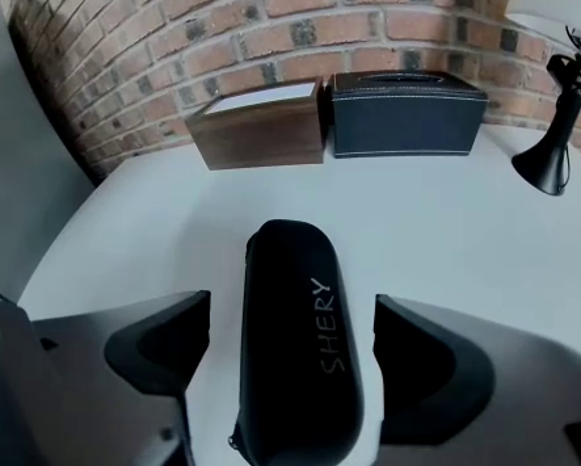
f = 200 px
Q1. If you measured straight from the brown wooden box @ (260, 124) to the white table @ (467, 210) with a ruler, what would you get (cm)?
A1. roughly 27.8 centimetres

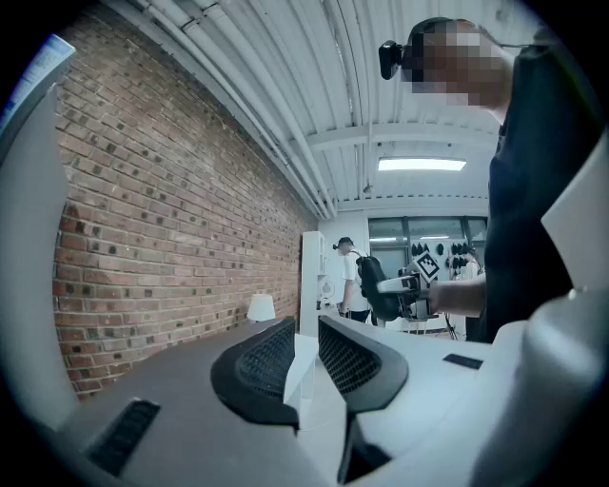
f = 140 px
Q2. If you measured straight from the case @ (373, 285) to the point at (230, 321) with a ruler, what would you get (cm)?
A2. roughly 106.7 centimetres

